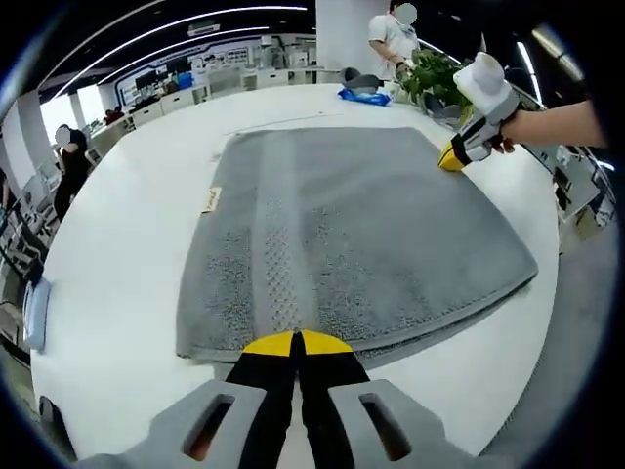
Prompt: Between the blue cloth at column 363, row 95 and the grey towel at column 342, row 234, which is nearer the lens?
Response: The grey towel.

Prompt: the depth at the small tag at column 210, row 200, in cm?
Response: About 21.0 cm from the camera.

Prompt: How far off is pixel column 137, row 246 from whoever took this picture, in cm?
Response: Maybe 17.1 cm.

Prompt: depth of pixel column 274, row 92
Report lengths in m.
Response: Its depth is about 0.688 m.

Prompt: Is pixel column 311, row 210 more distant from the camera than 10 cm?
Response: yes

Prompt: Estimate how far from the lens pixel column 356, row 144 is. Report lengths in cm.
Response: I'd say 28.2 cm.

